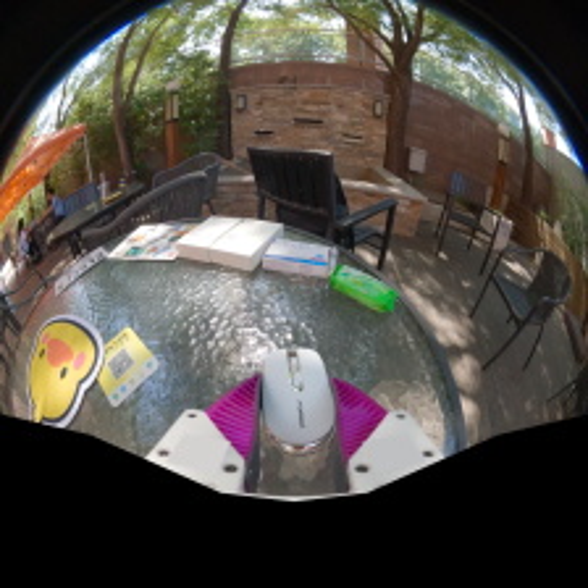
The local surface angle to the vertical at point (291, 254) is 89°.
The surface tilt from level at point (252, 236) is 3°.
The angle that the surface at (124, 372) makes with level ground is 1°.
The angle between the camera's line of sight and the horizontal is 41°.
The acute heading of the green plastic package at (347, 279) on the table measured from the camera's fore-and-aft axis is 52°.
